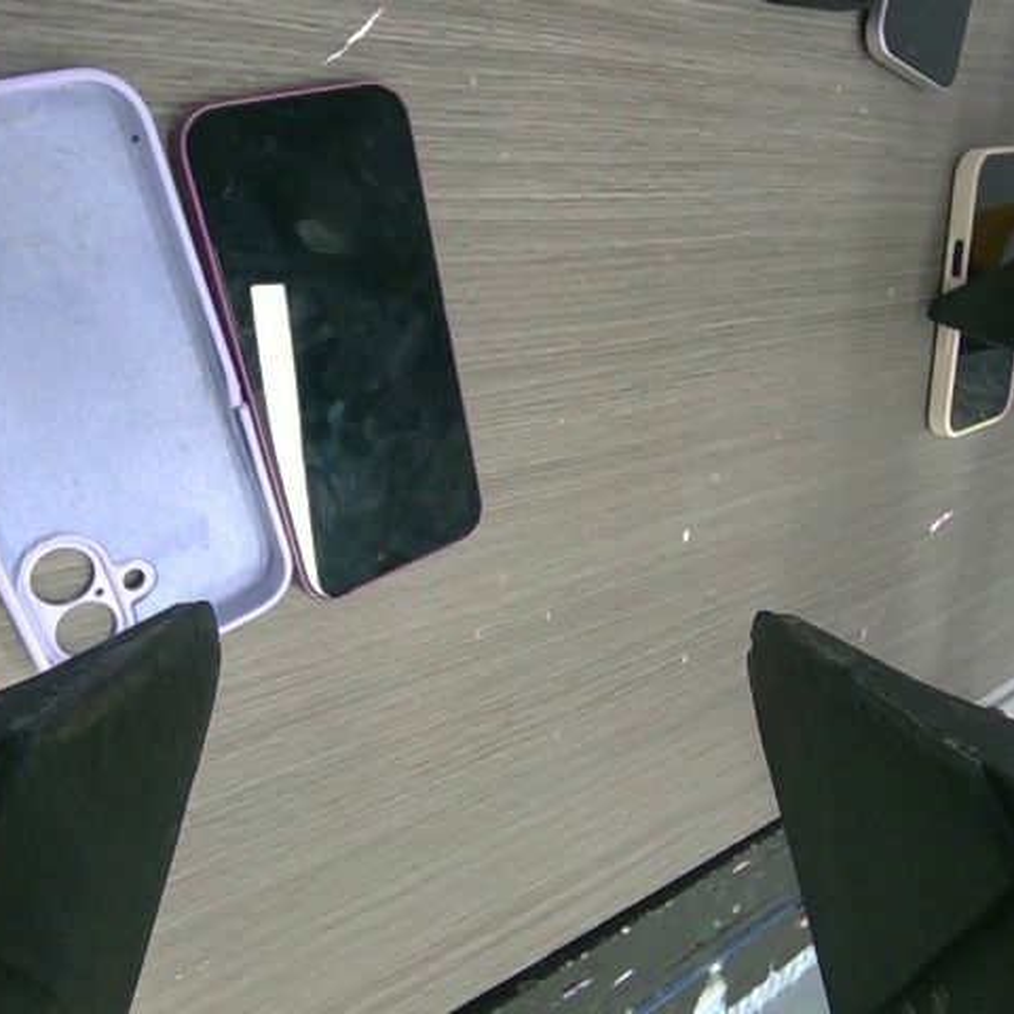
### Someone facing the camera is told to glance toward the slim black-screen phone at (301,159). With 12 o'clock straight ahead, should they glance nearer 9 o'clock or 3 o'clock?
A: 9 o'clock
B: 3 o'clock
B: 3 o'clock

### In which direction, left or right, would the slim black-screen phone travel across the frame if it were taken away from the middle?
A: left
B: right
A: left

